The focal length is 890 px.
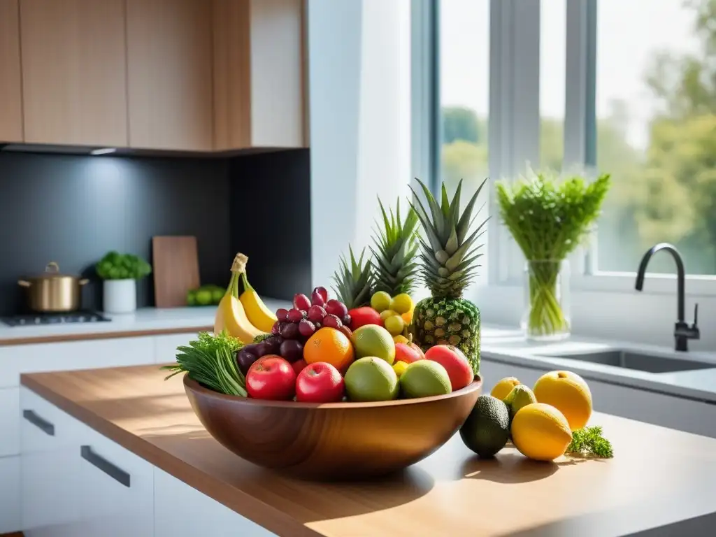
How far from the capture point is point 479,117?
4094 millimetres

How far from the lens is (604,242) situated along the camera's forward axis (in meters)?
3.48

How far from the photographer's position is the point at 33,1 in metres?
3.56

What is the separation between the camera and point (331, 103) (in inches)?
157

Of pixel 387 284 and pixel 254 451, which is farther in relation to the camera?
pixel 387 284

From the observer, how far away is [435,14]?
14.2 feet

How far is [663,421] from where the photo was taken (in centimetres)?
226

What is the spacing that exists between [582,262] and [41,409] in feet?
7.25

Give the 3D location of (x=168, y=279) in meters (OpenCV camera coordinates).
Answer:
(-0.91, 0.05, 4.32)

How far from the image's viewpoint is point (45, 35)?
3.59 m

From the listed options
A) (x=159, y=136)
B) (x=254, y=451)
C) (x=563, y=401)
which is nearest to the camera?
(x=254, y=451)

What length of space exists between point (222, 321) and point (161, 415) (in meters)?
0.27

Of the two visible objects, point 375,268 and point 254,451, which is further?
point 375,268

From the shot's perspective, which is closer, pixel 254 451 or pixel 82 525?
pixel 254 451

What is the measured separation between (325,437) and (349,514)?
0.11 metres

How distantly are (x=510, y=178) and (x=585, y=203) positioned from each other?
815mm

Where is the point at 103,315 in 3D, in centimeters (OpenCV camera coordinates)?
(-111, 21, 389)

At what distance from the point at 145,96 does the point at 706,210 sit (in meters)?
2.31

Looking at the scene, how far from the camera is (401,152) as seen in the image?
426cm

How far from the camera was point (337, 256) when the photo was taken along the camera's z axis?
160 inches

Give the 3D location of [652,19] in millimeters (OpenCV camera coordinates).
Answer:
(1076, -912, 3271)

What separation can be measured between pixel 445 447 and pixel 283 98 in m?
2.67

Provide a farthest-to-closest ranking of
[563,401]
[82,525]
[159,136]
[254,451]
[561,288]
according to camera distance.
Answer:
[159,136] > [561,288] > [82,525] > [563,401] > [254,451]
